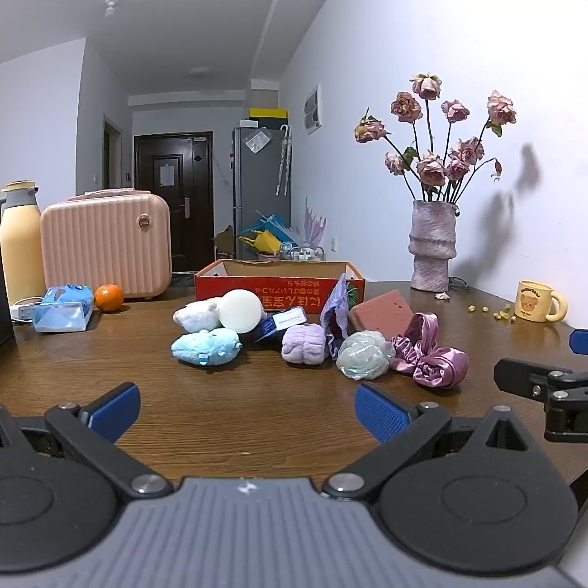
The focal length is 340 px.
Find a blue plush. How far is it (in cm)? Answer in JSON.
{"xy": [219, 346], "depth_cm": 41.9}
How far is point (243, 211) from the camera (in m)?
3.25
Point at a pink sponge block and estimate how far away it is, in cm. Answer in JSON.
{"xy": [387, 313], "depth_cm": 47.0}
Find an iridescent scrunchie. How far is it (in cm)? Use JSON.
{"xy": [435, 366], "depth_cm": 34.7}
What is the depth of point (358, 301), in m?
0.62
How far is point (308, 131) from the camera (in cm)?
248.5
